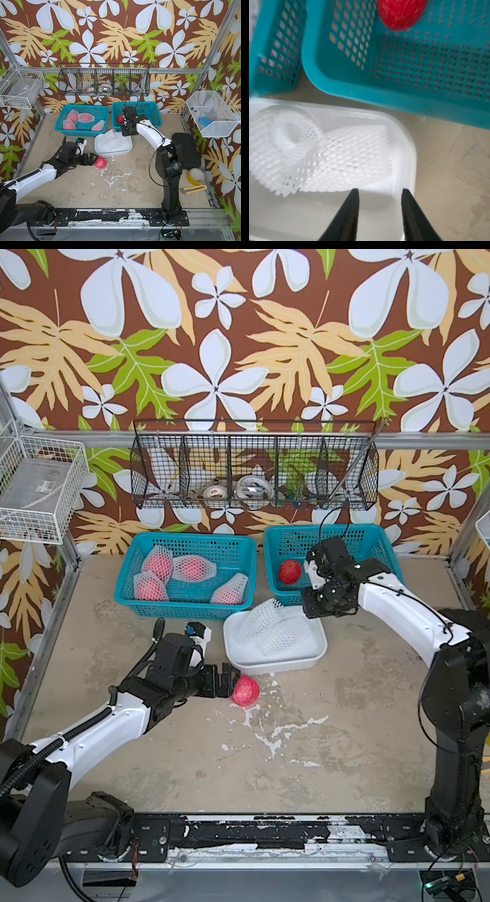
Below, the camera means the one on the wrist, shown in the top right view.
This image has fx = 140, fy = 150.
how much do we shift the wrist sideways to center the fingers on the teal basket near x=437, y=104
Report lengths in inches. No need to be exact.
right: 2
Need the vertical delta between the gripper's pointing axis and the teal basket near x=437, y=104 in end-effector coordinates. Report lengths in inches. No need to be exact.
up: 2
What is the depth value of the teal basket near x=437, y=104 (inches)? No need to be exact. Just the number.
4
